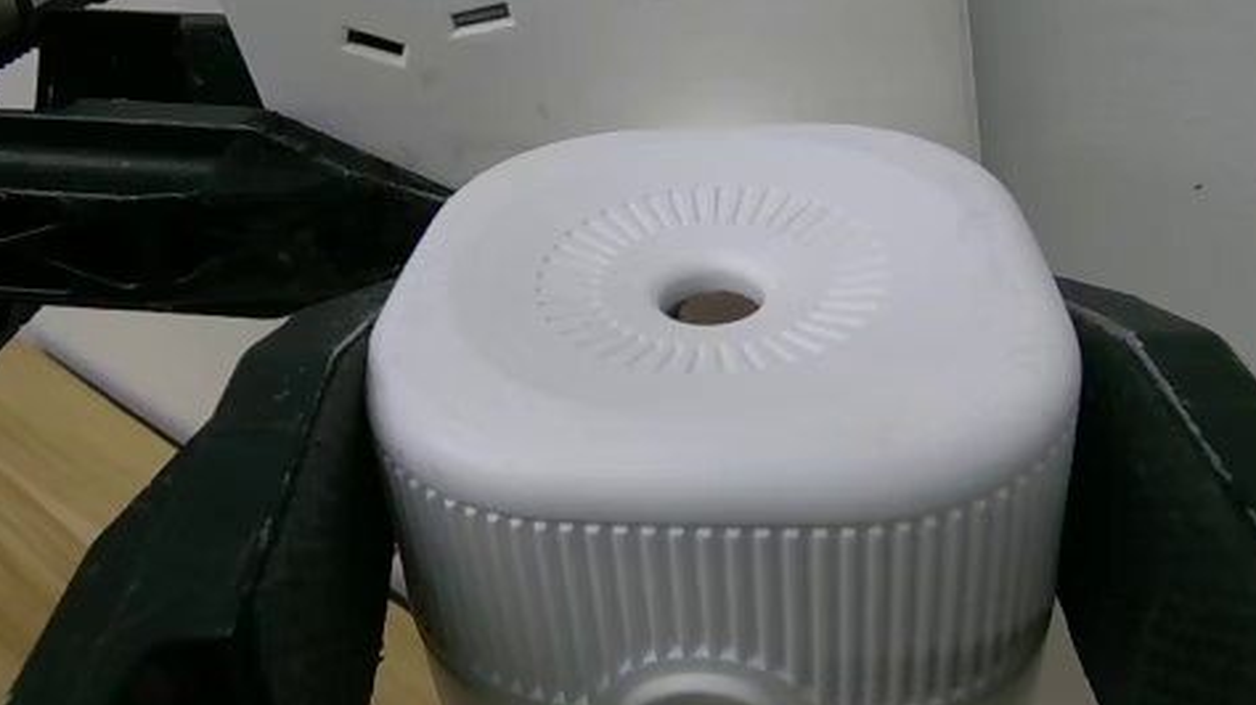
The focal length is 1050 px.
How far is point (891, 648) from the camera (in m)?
0.068
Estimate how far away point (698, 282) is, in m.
0.091
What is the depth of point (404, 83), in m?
0.116
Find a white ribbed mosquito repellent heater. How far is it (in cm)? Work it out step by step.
Location: (727, 396)
Edge pixels: (390, 483), (1063, 483)
Size in pixels = 1063 - 390 = 673 px
Real size ≈ 4.7 cm
Depth = focal length × real size / size in pixels = 1050 × 4.7 / 673 = 7.3 cm
